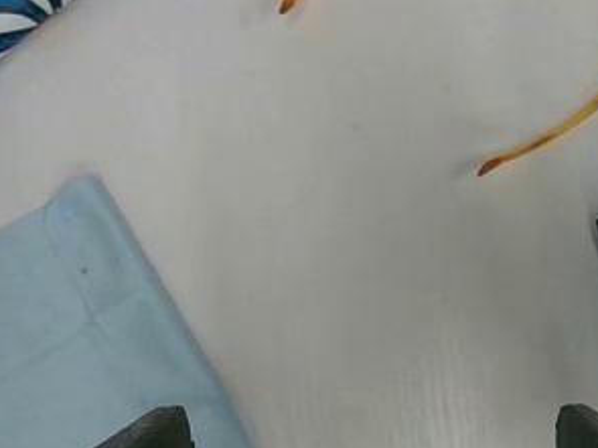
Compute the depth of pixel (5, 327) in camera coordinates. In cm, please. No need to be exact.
31
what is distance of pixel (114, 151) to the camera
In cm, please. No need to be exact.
32
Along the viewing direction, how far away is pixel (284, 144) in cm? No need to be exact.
33
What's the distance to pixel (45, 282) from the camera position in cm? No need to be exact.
31
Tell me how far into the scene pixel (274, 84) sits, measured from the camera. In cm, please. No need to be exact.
33
